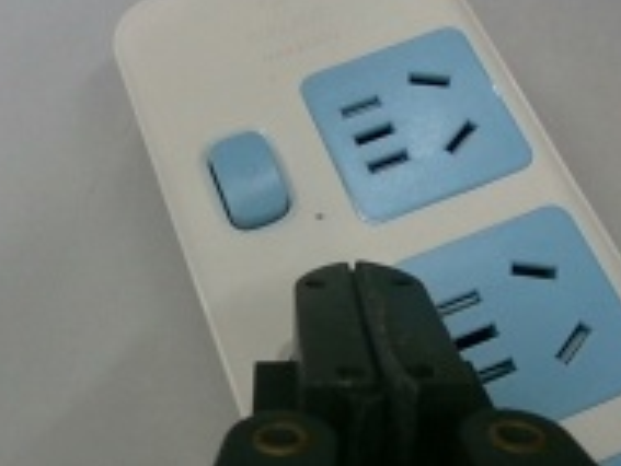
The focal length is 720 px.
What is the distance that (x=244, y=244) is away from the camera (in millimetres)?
129

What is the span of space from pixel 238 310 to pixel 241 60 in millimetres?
53

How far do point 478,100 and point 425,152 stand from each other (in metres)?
0.02

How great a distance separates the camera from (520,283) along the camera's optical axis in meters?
0.12

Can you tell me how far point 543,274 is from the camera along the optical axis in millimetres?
123

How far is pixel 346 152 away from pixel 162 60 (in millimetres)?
44

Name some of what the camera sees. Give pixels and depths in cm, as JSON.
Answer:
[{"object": "power strip", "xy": [175, 60], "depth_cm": 14.7}]

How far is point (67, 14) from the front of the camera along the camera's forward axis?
0.620 feet

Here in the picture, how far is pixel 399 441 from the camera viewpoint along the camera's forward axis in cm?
7.2

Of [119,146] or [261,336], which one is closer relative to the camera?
[261,336]

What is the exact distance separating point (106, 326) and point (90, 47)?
76mm

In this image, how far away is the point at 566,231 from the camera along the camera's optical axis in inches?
4.97

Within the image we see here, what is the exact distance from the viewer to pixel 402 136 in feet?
0.45

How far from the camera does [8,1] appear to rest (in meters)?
0.19

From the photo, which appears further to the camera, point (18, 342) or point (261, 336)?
point (18, 342)

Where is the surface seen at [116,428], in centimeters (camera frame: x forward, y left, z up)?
(14.4, 4.0, -4.0)

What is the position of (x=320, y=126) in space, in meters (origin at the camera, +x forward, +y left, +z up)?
(0.137, -0.002, 0.020)

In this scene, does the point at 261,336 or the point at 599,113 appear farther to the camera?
the point at 599,113
